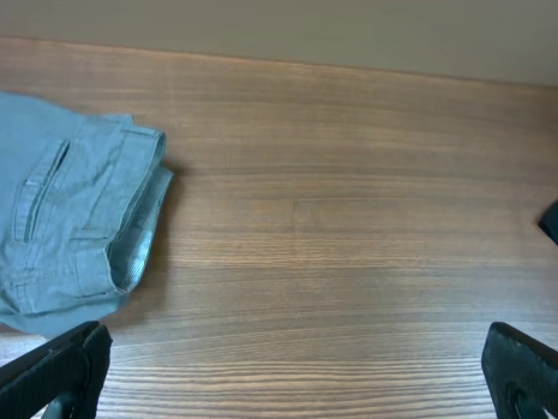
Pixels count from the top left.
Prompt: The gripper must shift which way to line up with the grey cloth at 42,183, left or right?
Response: left

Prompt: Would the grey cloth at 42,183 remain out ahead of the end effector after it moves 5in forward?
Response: yes

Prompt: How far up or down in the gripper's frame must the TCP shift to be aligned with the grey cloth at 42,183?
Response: down by 3.9in

